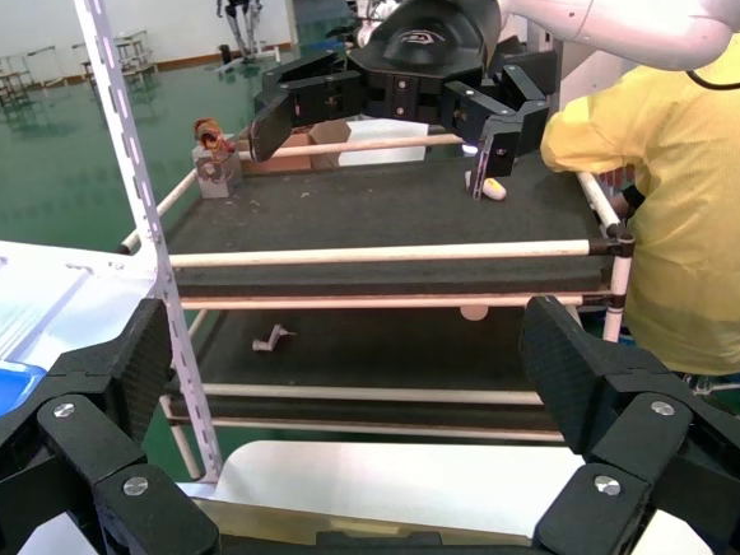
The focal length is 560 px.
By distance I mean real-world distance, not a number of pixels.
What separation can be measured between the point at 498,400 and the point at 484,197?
486 millimetres

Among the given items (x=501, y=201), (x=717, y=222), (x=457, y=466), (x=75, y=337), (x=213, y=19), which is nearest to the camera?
(x=75, y=337)

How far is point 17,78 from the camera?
583.9 centimetres

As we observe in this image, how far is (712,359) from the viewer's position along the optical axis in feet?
3.91

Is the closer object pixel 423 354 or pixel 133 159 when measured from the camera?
pixel 133 159

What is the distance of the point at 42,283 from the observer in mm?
620

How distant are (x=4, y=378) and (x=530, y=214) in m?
1.11

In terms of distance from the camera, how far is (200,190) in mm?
1581

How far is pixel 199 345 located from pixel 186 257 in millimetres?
426

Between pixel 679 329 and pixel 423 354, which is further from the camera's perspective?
pixel 423 354

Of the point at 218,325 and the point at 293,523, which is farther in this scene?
the point at 218,325

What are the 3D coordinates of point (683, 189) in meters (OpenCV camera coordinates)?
(0.545, -0.155, 1.032)

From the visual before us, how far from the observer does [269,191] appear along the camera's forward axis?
157.3 centimetres

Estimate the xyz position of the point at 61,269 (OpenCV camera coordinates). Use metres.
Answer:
(-0.381, -0.011, 0.648)

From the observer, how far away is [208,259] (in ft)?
3.81

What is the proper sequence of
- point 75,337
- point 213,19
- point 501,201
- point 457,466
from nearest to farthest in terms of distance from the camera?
point 75,337, point 457,466, point 501,201, point 213,19

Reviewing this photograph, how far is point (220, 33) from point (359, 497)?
6297 mm

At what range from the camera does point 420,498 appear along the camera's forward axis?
70.9 cm

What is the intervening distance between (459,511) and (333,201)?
0.93m

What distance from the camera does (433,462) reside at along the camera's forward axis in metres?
0.76

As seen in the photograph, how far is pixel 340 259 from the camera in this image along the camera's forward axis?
110.1 centimetres

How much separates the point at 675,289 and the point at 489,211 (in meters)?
0.41

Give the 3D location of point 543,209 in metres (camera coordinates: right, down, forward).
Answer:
(0.385, -0.153, 1.297)
